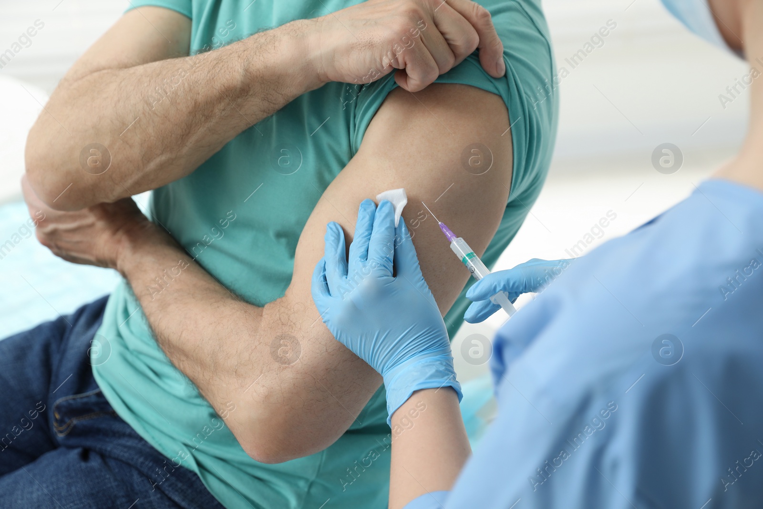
How wide must the gripper open to fit around the blue latex glove seen at (384, 305)?
(a) 0.06 meters
(b) 0.16 meters
(c) 0.03 meters
(d) 0.10 meters
d
Based on this photo, what's the distance between the blue latex glove seen at (384, 305) and the syringe seen at (473, 264)?
(a) 0.04 meters
(b) 0.01 meters
(c) 0.09 meters
(d) 0.02 meters
c
How far off is the blue latex glove seen at (384, 305) from whoever took this picture?
(a) 1.39 meters
(b) 0.75 meters
b
So how far away from us is the syringe seen at (473, 264) in this picture?
(a) 0.74 meters
(b) 1.15 meters
a
